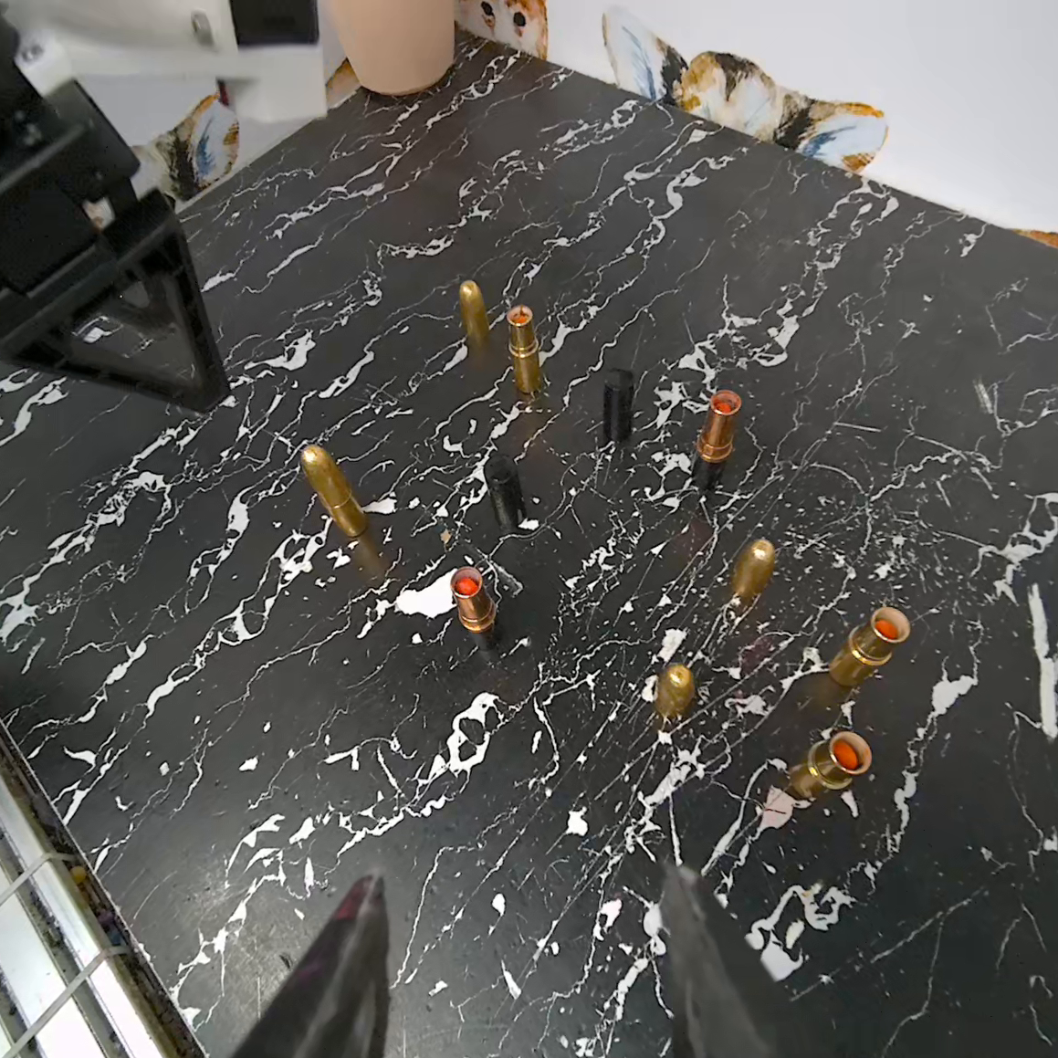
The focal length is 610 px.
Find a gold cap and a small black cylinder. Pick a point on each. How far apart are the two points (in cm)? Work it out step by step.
Gold cap: at (321, 469), depth: about 35.1 cm
Small black cylinder: at (620, 382), depth: about 38.1 cm
Difference across the image: about 18.3 cm
Depth difference = 38.1 - 35.1 = 3.0 cm
Straight-line distance = sqrt(difference across the image^2 + depth difference^2) = sqrt(18.3^2 + 3.0^2) = 18.5 cm
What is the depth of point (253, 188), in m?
0.58
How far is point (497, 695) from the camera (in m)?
0.34
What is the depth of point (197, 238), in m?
0.55
